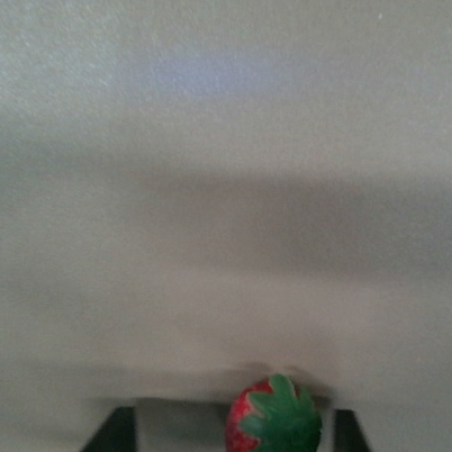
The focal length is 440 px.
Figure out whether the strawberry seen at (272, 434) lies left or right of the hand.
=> right
